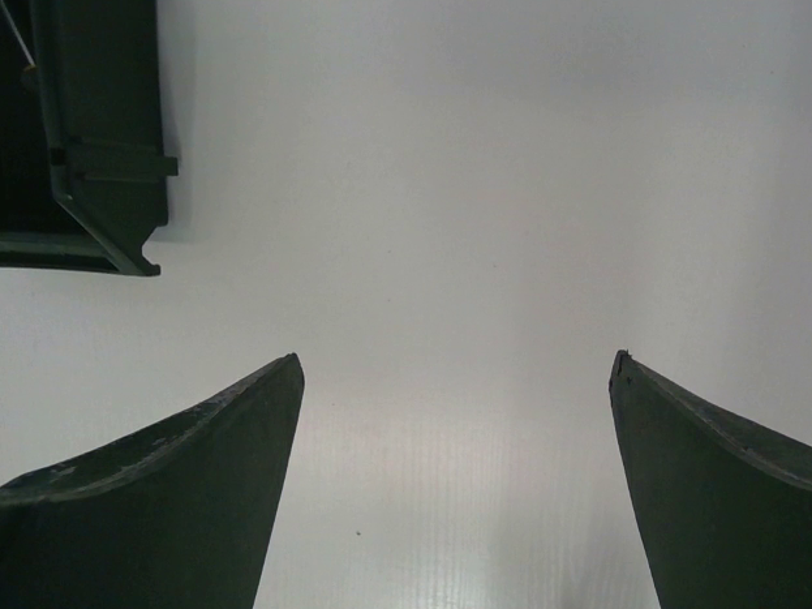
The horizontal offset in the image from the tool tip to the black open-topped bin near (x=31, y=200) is 9.4 inches left.
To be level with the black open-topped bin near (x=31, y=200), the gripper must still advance 6.4 inches.
